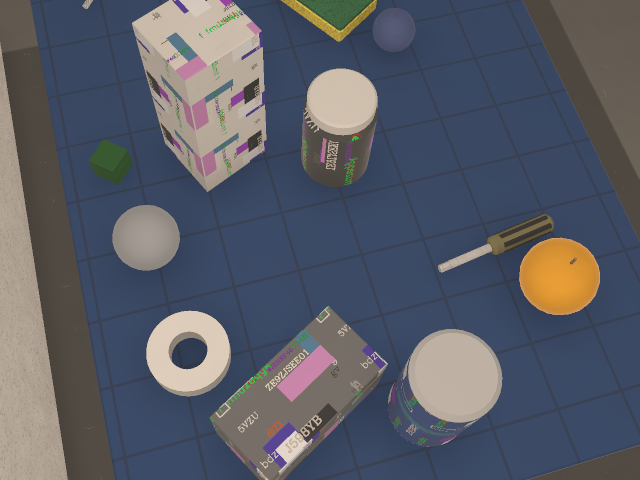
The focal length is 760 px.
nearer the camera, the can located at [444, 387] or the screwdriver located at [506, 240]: can
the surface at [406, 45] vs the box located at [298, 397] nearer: box located at [298, 397]
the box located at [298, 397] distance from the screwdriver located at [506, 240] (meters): 0.249
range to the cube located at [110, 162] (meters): 0.690
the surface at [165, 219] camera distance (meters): 0.646
